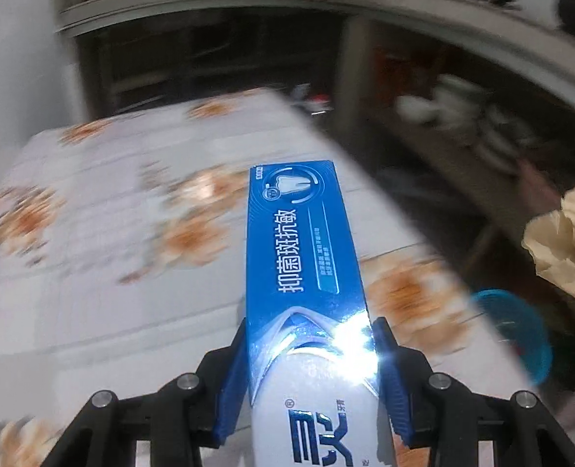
Question: please estimate depth for point column 142, row 266
Answer in mm.
Answer: 252

Question: Distance from camera to the flowered table at column 84, row 253: does it exceed 350 millimetres?
Answer: no

